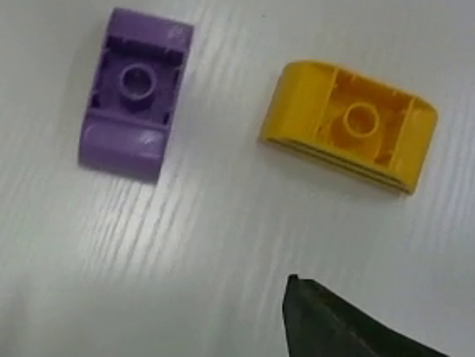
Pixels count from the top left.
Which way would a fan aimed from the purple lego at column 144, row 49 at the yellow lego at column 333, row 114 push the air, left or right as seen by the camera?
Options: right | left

right

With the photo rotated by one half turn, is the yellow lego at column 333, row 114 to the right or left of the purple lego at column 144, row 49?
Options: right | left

left

